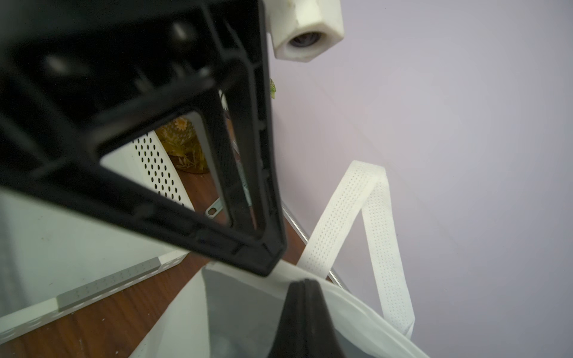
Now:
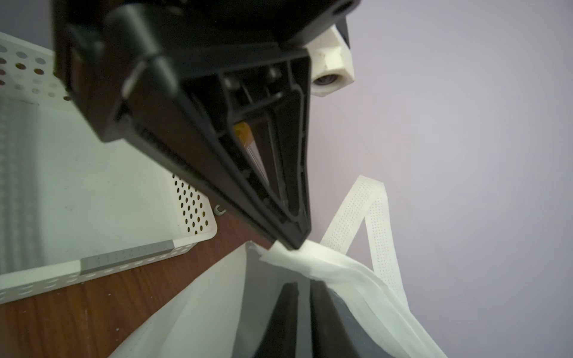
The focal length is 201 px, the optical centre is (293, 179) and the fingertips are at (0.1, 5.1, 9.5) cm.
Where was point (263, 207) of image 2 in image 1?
[193, 243]
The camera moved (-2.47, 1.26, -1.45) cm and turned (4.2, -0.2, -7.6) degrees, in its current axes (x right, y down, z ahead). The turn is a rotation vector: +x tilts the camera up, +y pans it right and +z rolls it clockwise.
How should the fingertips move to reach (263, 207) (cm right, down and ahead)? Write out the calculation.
Same point in image 1: (193, 243)
Lens distortion: small
Without the rotation = (193, 243) rotated by (-4.2, 0.2, 7.6) degrees = (183, 245)
Shift in x = 183 - 263 = -80 px
Pixels from centre = 183 - 293 = -110 px
Depth = (focal length × move right - pixels from centre × move ahead) / shift = (201 × (-2.47) - (-110) × (-1.45)) / (-80) = (-496.47 - 159.5) / (-80) = -655.97 / (-80) = 8.2 cm
Right of the camera = (x - centre x) × depth / focal length = (263 - 293) × 8.2 / 201 = -1.2 cm
Down from the camera = (y - centre y) × depth / focal length = (207 - 179) × 8.2 / 201 = 1.1 cm
Offset = (right, down, depth) - fingertips = (-1.2, 1.1, 8.2) - (0.1, 5.1, 9.5) = (-1.3, -4.0, -1.3) cm
Between the fingers? no
